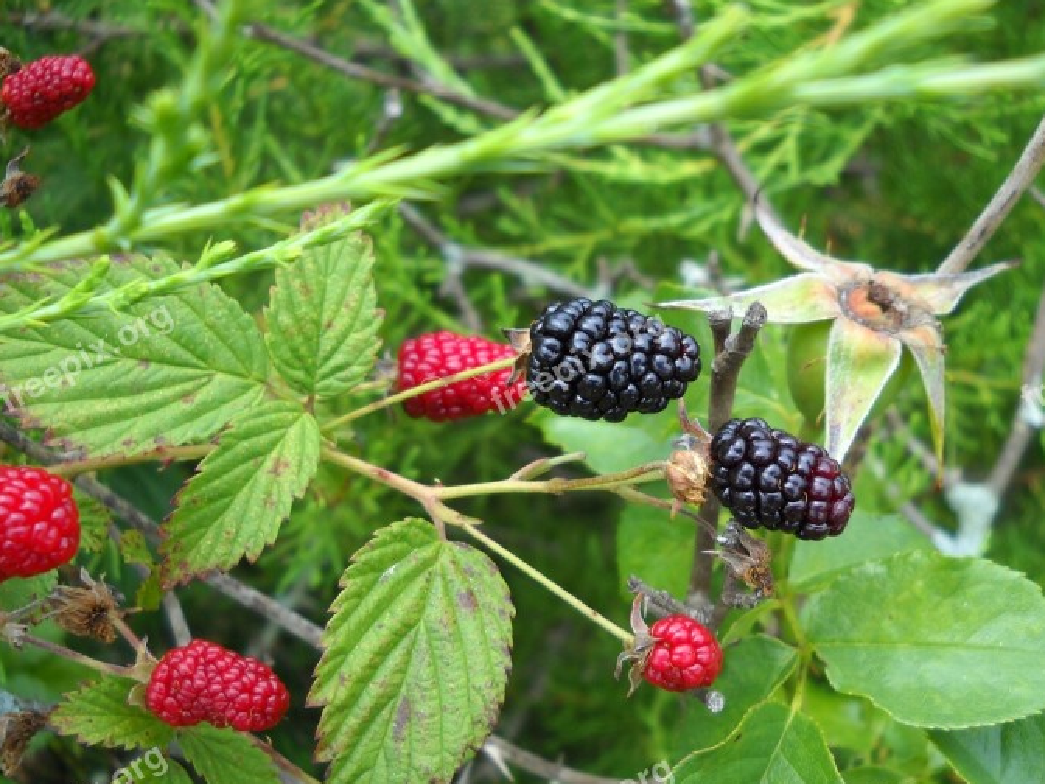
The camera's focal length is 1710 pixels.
<question>The ripe black blackberry at (607, 361): how wide (centimeters)? Digits only.</question>
<answer>1.4</answer>
<question>real length of the ripe black blackberry at (607, 361) (centimeters)? Digits only.</question>
<answer>2.1</answer>
<question>Estimate the actual length of the green stem at (557, 483). (Unit: centimeters) Digits only.</question>
<answer>2.9</answer>
